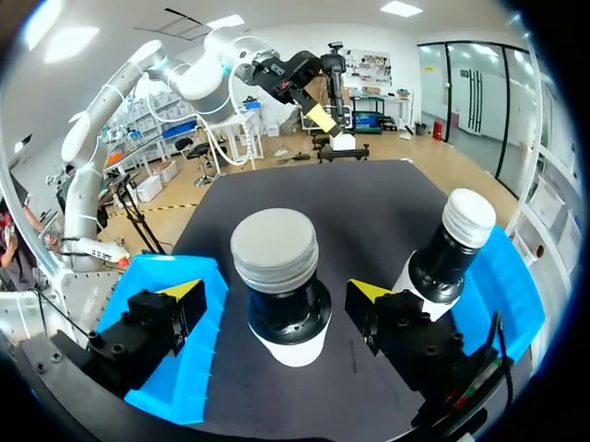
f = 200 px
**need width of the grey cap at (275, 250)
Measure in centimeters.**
About 3.6 cm.

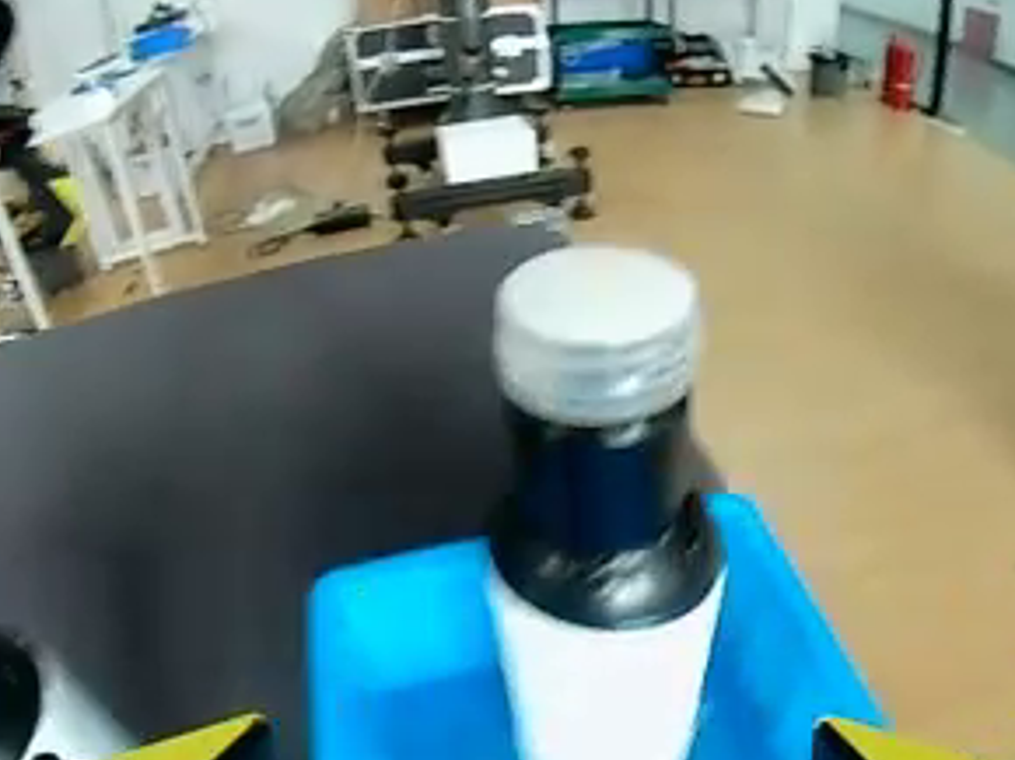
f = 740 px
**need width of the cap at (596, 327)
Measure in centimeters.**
About 4.1 cm.

